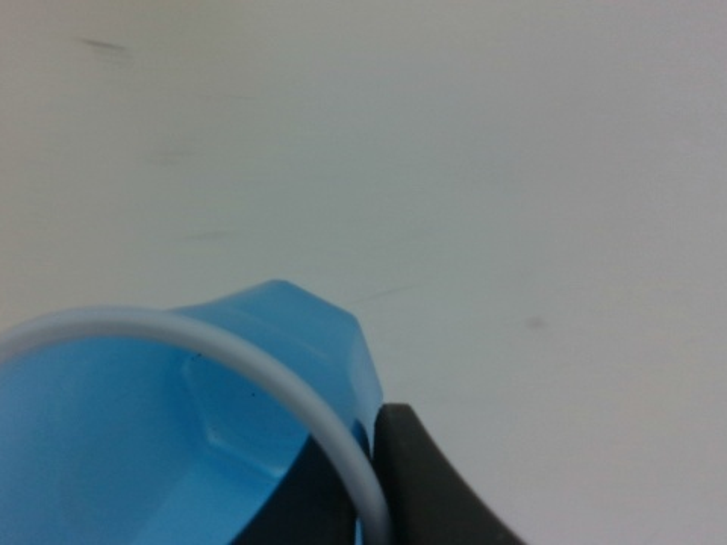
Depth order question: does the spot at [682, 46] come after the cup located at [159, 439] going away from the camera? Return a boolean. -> true
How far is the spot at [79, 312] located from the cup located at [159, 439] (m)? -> About 0.097 m.
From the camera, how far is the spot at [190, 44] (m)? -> Close to 0.238 m.
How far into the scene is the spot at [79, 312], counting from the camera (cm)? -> It's roughly 24.5 cm from the lens.
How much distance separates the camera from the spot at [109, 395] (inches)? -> Somewhere near 6.4 in.
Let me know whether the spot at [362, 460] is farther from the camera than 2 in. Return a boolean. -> true
